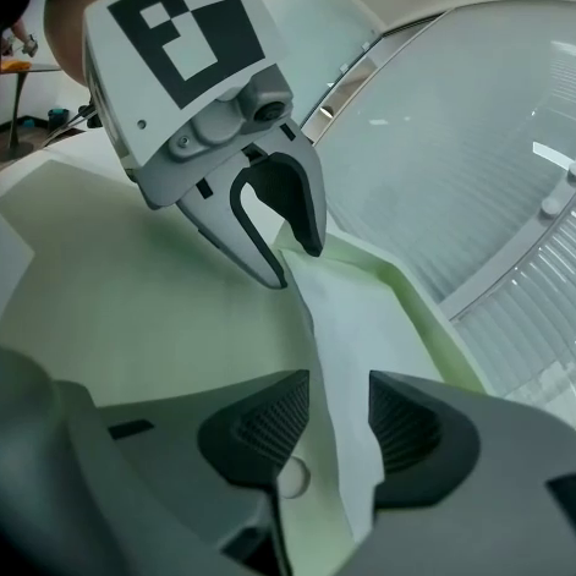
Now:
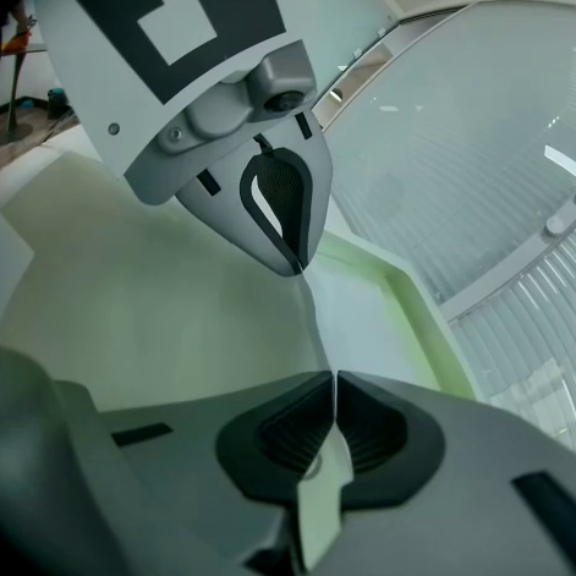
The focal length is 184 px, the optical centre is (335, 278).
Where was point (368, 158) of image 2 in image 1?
[358, 166]
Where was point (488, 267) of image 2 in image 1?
[486, 259]
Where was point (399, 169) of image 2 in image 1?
[388, 173]
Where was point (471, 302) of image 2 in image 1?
[472, 297]
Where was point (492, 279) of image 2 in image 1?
[491, 271]
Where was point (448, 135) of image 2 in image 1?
[434, 135]
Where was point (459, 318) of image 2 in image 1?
[461, 315]
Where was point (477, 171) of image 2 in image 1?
[465, 166]
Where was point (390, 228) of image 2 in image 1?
[384, 231]
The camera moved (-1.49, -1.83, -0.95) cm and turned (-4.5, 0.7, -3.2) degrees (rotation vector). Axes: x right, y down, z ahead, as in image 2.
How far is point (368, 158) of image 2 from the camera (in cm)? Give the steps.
Same point in image 1: (358, 166)
Lens distortion: too large to triangulate
Estimated depth ≈ 53.6 cm
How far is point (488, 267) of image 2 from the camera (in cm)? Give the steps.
Same point in image 1: (486, 259)
Lens distortion: too large to triangulate
Estimated depth ≈ 26.3 cm
